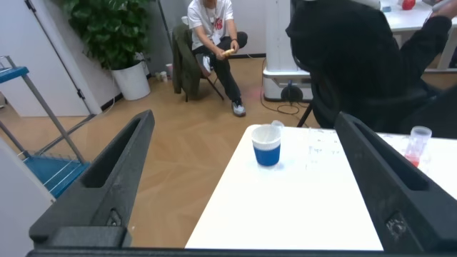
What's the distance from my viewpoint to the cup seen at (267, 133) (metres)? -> 0.590 m.
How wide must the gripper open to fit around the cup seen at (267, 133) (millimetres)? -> 64 mm.
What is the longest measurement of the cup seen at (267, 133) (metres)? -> 0.103 m.
